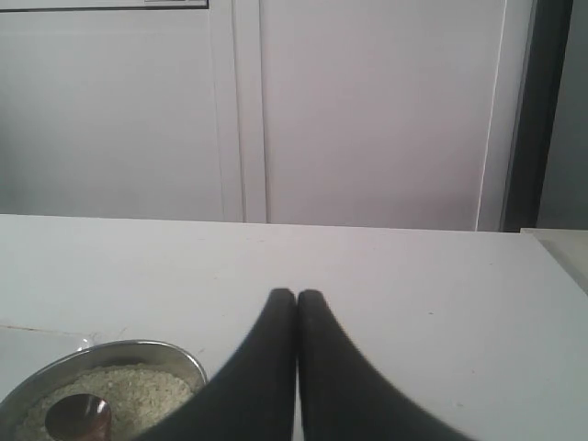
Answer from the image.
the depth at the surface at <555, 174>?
about 0.996 metres
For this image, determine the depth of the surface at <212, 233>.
about 0.717 metres
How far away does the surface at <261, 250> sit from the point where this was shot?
about 0.664 metres
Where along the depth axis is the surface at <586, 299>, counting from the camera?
about 0.560 metres
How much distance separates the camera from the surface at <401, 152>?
about 1.091 metres
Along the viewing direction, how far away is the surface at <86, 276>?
about 0.592 metres
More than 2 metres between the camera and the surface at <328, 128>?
no
